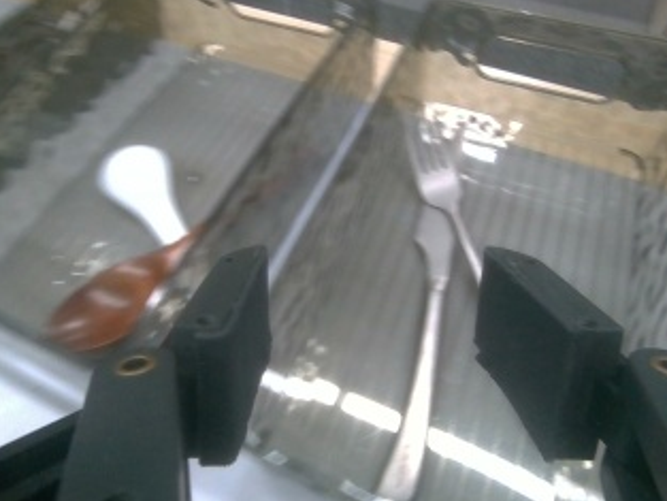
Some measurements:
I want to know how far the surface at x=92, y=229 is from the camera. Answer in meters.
Somewhere near 0.280 m.
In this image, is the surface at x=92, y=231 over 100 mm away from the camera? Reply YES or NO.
YES
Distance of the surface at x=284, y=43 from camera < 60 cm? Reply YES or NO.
YES
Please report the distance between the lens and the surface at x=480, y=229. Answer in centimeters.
Roughly 27.0 cm.
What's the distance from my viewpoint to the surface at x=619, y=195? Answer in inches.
I'd estimate 11.0 in.
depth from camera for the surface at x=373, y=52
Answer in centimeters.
It's about 30.1 cm away.
